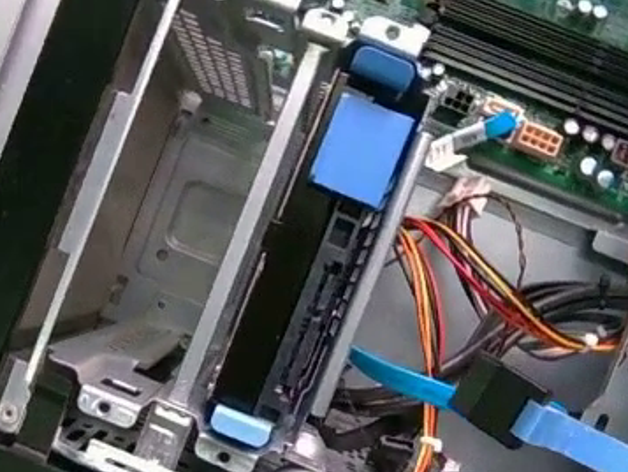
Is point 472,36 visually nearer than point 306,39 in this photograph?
No

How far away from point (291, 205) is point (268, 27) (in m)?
0.056

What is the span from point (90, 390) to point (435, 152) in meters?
0.166

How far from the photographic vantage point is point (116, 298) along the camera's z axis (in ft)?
1.103

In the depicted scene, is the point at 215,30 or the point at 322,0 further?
the point at 322,0

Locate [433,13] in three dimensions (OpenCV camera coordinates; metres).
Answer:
(0.053, -0.099, 0.319)

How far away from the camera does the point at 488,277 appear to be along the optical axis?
0.886 ft

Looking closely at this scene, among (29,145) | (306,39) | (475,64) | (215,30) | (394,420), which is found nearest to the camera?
(29,145)

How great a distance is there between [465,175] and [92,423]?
0.723 ft

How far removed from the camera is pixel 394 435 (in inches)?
10.83

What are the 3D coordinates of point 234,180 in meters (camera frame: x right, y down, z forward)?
(-0.039, -0.027, 0.343)

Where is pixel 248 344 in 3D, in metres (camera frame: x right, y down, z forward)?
(-0.018, 0.030, 0.193)

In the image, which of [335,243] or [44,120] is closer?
[44,120]

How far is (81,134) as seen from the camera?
0.174 meters

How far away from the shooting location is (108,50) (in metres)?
0.175

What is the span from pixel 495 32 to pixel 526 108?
1.48 inches

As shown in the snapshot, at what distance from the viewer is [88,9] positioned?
17.5 centimetres

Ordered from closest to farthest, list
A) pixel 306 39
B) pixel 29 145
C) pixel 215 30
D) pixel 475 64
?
pixel 29 145
pixel 306 39
pixel 215 30
pixel 475 64

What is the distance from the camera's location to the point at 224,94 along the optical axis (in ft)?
1.043

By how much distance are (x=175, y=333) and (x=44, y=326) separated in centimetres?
14.8

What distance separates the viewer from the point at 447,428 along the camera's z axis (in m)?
0.345

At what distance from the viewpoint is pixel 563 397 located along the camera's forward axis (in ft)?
1.125

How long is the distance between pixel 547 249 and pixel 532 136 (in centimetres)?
5.8
